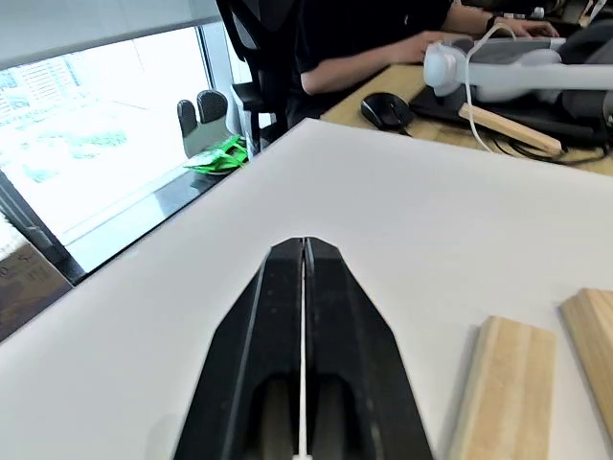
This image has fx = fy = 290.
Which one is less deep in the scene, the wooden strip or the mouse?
wooden strip
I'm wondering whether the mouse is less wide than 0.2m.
Yes.
